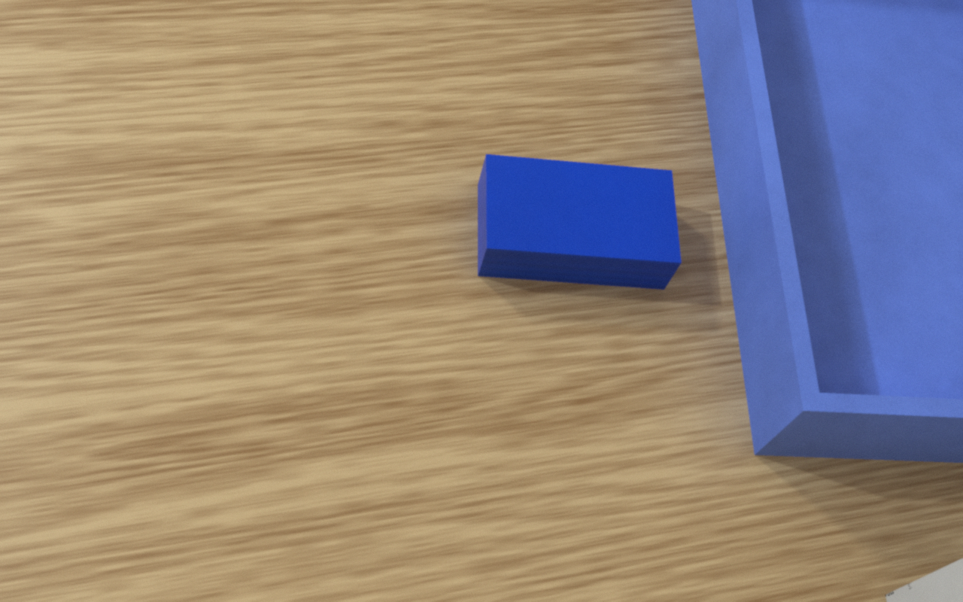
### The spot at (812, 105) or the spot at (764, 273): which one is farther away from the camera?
The spot at (812, 105).

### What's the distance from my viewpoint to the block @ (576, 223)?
41.4 cm.

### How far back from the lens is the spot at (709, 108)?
47.4 cm.

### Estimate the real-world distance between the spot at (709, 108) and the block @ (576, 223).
10.2 cm.

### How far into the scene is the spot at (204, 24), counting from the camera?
45.7 cm.

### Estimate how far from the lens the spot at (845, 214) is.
45.9 cm.

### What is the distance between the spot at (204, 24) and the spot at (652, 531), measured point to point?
27.2 cm.

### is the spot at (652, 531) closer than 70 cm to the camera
Yes.

